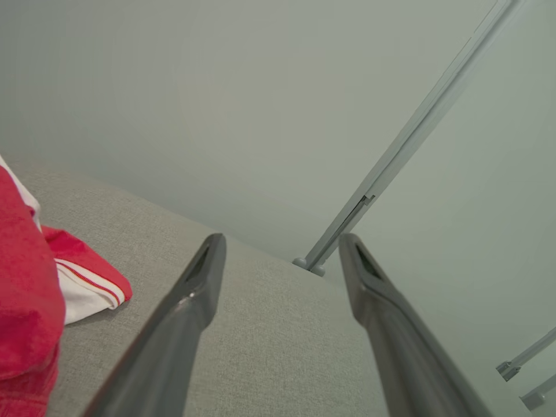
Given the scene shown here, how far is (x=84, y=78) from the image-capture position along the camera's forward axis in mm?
603

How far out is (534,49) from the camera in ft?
2.058

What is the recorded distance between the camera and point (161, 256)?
0.342 metres

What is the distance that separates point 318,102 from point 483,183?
522 mm

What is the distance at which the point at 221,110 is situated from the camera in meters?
0.649

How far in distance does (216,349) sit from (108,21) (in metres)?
0.642

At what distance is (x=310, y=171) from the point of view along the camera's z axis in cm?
72.1

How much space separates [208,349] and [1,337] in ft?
0.537

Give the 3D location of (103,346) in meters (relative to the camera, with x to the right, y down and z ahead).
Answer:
(-0.137, 0.108, 0.218)

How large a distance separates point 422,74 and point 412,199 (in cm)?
31.6

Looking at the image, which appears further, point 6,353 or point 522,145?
point 522,145

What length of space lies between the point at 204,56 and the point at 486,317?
123.6 centimetres

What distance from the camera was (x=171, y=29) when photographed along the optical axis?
1.897 feet

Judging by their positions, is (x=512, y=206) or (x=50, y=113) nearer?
(x=50, y=113)

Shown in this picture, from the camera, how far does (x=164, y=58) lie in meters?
0.600

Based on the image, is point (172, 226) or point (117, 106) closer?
point (172, 226)

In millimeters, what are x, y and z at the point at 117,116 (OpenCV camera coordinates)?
(-352, -202, 639)

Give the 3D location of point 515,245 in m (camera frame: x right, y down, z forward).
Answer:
(0.761, 0.119, 0.858)

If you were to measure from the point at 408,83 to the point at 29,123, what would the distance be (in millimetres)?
852

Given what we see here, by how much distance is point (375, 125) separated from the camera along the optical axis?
683 millimetres

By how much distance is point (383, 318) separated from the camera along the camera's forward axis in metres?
0.069

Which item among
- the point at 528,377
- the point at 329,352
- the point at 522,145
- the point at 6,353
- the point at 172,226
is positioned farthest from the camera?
the point at 528,377

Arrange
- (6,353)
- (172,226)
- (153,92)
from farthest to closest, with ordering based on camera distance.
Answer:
(153,92) → (172,226) → (6,353)
